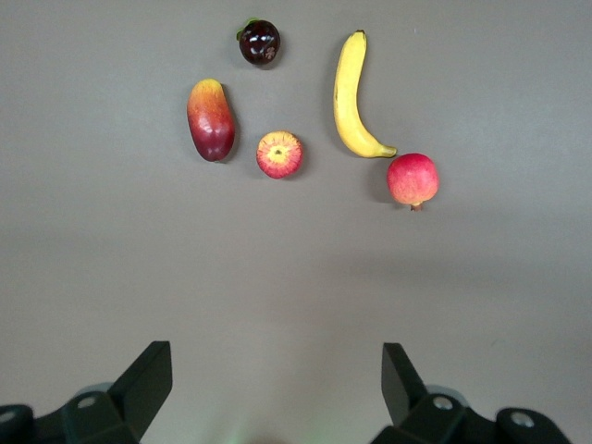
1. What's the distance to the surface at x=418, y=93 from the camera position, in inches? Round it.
Roughly 22 inches
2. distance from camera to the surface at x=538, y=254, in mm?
Roughly 599 millimeters
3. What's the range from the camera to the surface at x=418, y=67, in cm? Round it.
Roughly 55 centimeters
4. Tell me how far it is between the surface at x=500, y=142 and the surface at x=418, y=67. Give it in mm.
Roughly 178 millimeters
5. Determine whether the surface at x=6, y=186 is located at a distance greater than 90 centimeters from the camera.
No
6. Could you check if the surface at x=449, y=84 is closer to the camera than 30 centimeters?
No
